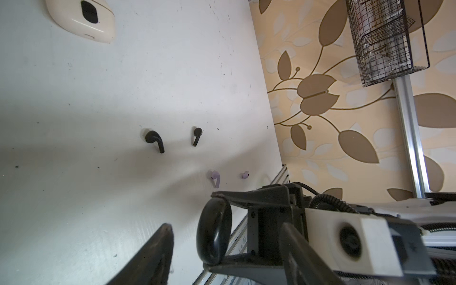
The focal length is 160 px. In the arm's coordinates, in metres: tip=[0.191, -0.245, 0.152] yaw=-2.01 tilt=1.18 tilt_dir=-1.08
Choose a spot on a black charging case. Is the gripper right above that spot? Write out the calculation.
Black charging case: pixel (213, 231)
Spot straight below the gripper: (115, 223)
Gap right in the picture ≈ 0.018 m
Gap up in the picture ≈ -0.003 m
Picture right, in the arm's axes = (cos(yaw), sin(yaw)) = (cos(-2.01), sin(-2.01)) = (-0.425, -0.905)
Picture up, in the arm's axes = (-sin(yaw), cos(yaw)) = (0.905, -0.425)
Move = gap right × picture right + gap up × picture up = 0.018 × (-0.425, -0.905) + (-0.003) × (0.905, -0.425) = (-0.010, -0.015) m
Goal = tip + move = (0.191, -0.245) + (-0.010, -0.015) = (0.181, -0.260) m
Length of the move = √((-0.010)² + (-0.015)²) = 0.018 m
Lined up (within 0.02 m)? 0.018 < 0.02, so yes
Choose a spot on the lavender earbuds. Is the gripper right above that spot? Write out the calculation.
Lavender earbuds: pixel (216, 176)
Spot straight below the gripper: (115, 223)
Gap right in the picture ≈ 0.151 m
Gap up in the picture ≈ 0.066 m
Picture right, in the arm's axes = (cos(yaw), sin(yaw)) = (cos(-2.01), sin(-2.01)) = (-0.425, -0.905)
Picture up, in the arm's axes = (-sin(yaw), cos(yaw)) = (0.905, -0.425)
Move = gap right × picture right + gap up × picture up = 0.151 × (-0.425, -0.905) + 0.066 × (0.905, -0.425) = (-0.004, -0.165) m
Goal = tip + move = (0.191, -0.245) + (-0.004, -0.165) = (0.187, -0.410) m
Length of the move = √((-0.004)² + (-0.165)²) = 0.165 m
Lined up (within 0.02 m)? 0.165 ≥ 0.02, so no
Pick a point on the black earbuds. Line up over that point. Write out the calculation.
Black earbuds: pixel (154, 140)
Spot straight below the gripper: (115, 223)
Gap right in the picture ≈ 0.020 m
Gap up in the picture ≈ 0.091 m
Picture right, in the arm's axes = (cos(yaw), sin(yaw)) = (cos(-2.01), sin(-2.01)) = (-0.425, -0.905)
Picture up, in the arm's axes = (-sin(yaw), cos(yaw)) = (0.905, -0.425)
Move = gap right × picture right + gap up × picture up = 0.020 × (-0.425, -0.905) + 0.091 × (0.905, -0.425) = (0.074, -0.057) m
Goal = tip + move = (0.191, -0.245) + (0.074, -0.057) = (0.265, -0.302) m
Length of the move = √(0.074² + (-0.057)²) = 0.093 m
Already lined up (within 0.02 m)? 0.093 ≥ 0.02, so no
